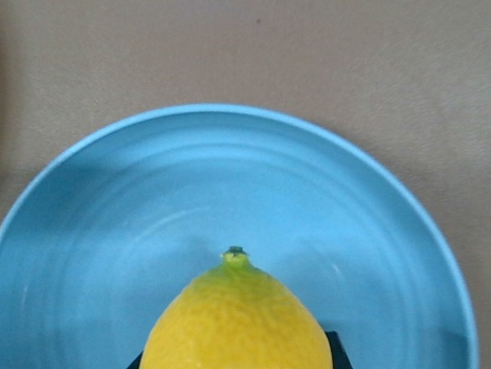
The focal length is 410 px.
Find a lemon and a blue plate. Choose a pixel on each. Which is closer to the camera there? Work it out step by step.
Lemon: at (232, 361), depth ≈ 10.7 cm
Blue plate: at (91, 261), depth ≈ 16.9 cm
Compare the depths: 10.7 < 16.9
Closer: lemon
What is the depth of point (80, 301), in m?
0.17
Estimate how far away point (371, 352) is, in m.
0.17
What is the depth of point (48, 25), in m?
0.17
